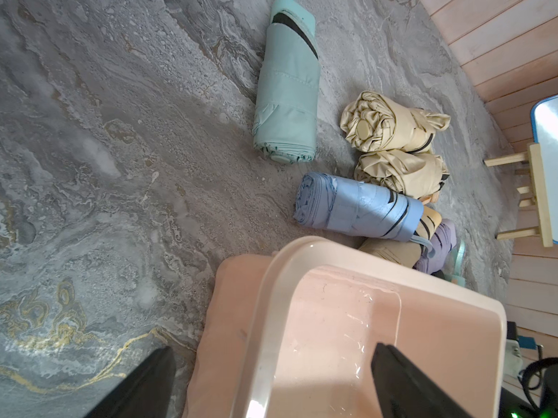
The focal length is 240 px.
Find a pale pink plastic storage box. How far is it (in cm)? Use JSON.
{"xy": [305, 347], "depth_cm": 28.9}
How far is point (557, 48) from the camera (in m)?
0.45
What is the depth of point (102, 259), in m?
0.19
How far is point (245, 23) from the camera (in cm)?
25.3
